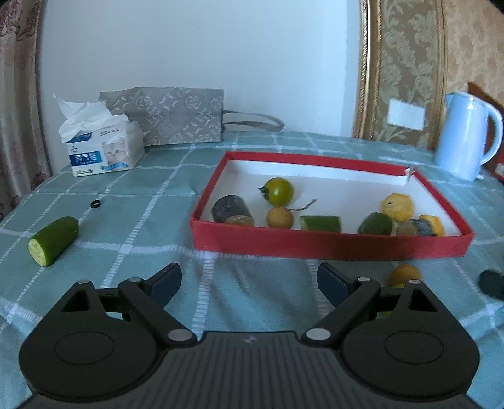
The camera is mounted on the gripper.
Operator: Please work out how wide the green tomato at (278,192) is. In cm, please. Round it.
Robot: Just about 3 cm.
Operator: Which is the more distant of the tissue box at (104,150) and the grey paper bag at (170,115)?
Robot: The grey paper bag is farther.
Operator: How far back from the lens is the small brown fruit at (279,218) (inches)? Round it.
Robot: 9 in from the camera.
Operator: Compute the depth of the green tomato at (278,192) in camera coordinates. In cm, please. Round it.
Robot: About 26 cm.
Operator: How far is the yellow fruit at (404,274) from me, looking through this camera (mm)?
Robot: Estimated at 158 mm.
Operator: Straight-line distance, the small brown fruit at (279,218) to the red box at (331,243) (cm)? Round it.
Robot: Around 5 cm, point to point.
